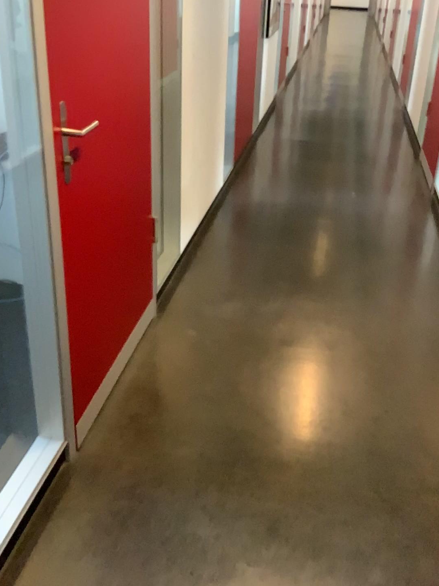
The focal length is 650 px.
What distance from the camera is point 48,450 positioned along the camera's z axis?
204 cm

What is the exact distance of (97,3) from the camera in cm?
190

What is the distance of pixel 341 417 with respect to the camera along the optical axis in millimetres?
2455

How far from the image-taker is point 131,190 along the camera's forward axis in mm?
2352

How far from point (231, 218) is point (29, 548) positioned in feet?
9.15

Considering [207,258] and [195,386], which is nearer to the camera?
[195,386]

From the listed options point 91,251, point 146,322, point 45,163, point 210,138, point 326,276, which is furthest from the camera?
point 210,138

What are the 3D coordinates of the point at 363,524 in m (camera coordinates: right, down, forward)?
(0.43, 0.70, 1.99)

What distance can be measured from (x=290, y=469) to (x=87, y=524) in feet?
2.20

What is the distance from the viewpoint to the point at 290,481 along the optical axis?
2144 mm

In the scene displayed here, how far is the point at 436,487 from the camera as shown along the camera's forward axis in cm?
213

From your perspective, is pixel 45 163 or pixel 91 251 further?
pixel 91 251

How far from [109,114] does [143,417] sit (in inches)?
42.6

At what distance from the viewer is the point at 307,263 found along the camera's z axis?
3.70m

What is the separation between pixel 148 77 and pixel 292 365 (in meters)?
1.30

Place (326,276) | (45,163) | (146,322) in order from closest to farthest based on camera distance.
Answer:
(45,163) → (146,322) → (326,276)

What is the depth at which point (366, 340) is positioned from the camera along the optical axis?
9.73ft

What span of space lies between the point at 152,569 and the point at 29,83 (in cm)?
133

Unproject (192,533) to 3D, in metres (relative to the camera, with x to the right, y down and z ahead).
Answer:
(-0.08, 0.70, 1.94)

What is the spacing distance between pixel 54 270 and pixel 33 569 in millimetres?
815

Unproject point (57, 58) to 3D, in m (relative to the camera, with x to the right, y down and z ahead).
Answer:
(-0.44, -0.63, 1.76)

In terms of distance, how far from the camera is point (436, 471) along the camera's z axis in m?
2.20
